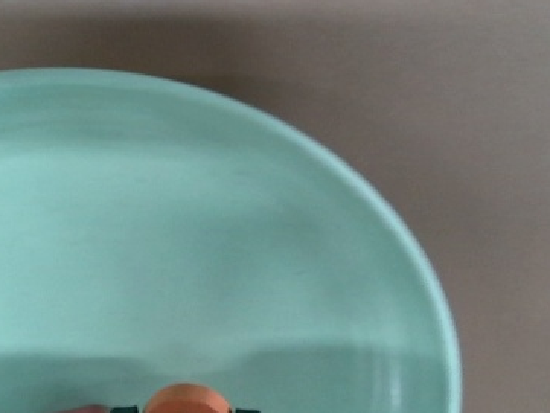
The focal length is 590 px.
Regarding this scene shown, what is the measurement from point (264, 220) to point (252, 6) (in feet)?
0.175

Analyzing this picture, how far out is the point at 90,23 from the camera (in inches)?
5.59

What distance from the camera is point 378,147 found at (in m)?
0.162

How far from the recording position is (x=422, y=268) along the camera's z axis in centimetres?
14.3

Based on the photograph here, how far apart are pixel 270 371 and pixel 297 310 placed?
0.022 m

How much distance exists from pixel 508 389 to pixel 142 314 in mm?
120

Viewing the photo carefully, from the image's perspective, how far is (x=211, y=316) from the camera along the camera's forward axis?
166 millimetres

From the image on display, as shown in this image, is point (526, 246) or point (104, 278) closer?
point (104, 278)

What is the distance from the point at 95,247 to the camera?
15.4cm

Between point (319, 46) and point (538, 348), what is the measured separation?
118mm

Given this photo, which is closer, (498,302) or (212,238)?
(212,238)

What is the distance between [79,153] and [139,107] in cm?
2.2

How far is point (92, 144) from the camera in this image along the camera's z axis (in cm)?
14.2

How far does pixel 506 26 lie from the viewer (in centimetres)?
15.7

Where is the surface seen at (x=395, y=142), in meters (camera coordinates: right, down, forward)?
(0.032, -0.017, 0.162)

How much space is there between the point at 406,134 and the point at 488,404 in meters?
0.096

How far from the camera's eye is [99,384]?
0.168 meters

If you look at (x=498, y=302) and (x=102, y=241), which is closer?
(x=102, y=241)

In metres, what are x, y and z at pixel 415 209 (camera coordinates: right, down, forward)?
(0.039, 0.001, 0.169)

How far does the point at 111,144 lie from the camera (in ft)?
0.469

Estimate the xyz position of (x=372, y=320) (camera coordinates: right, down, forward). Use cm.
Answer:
(2.7, 3.2, 16.5)
